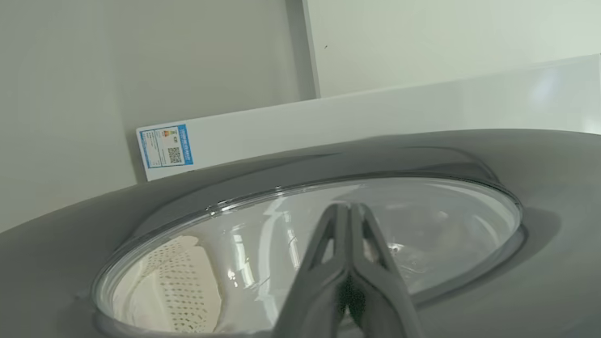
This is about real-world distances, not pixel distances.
pixel (127, 162)–pixel (219, 146) distance - 0.195 meters
farthest of pixel (70, 188) and pixel (382, 117) - pixel (70, 188)
pixel (219, 146) range from camera - 0.601 meters
